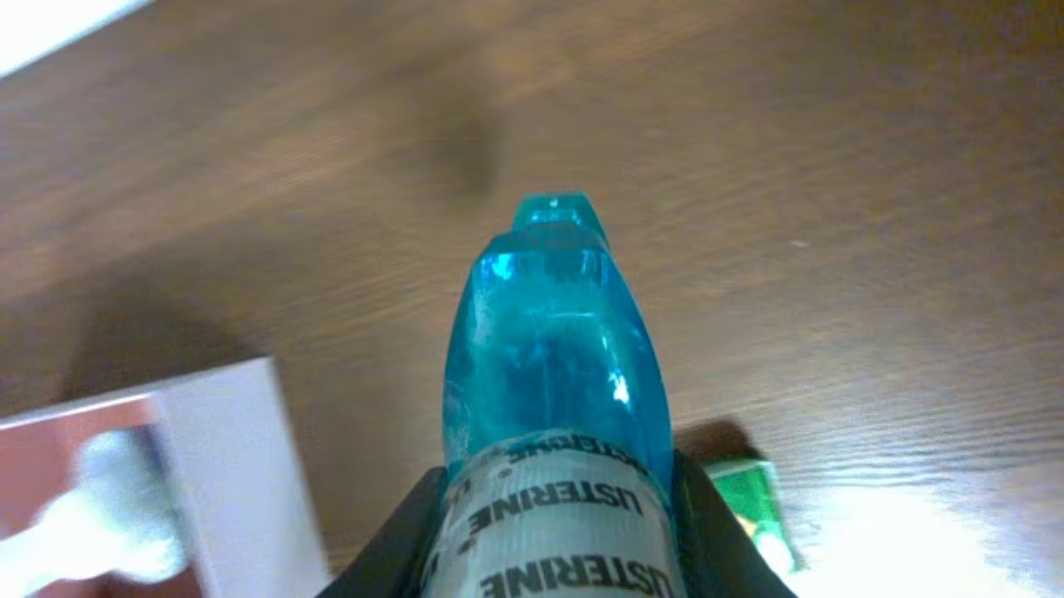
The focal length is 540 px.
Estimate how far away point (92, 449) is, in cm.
26.4
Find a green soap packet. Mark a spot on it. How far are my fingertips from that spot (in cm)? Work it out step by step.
Where the fingertips would meet: at (526, 495), depth ≈ 9.5 cm
Green soap packet: at (743, 475), depth ≈ 28.3 cm
Forward = object depth - fingertip depth = 28.3 - 9.5 = 18.8 cm
Right of the fingertips ≈ 11.4 cm
Down from the fingertips ≈ 5.9 cm
Distance = √(forward² + right² + down²) = √(18.8² + 11.4² + 5.9²) = 22.8 cm
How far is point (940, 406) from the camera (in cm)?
28.7
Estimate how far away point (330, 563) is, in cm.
37.0
